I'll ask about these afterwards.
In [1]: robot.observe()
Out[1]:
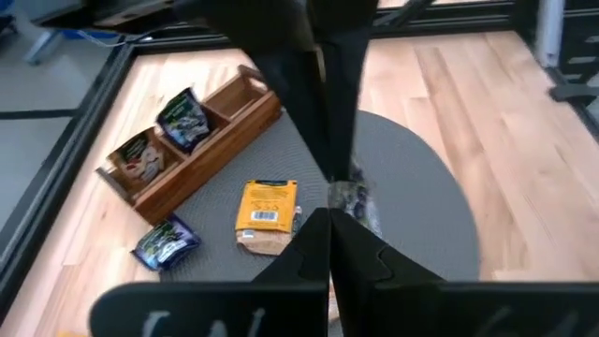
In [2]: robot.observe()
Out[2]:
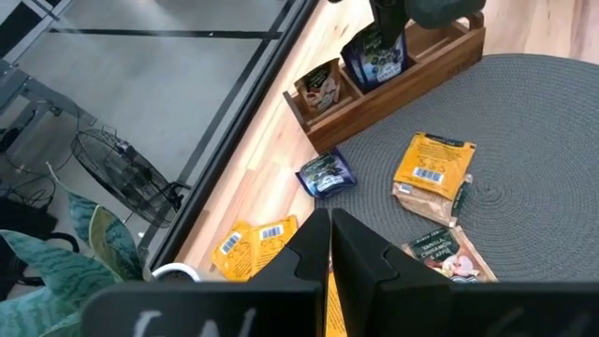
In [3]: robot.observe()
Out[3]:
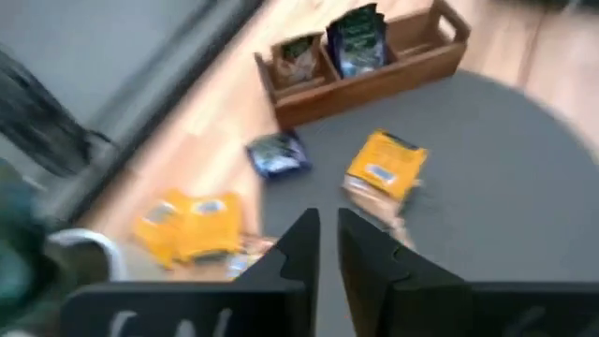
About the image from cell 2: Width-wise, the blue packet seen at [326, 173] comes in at 6.3 cm.
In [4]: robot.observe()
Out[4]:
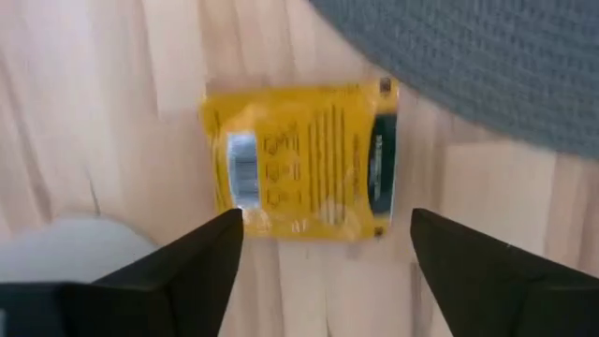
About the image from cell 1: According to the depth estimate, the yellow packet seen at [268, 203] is 37.1 cm from the camera.
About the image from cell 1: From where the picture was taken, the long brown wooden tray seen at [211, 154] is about 38.8 cm away.
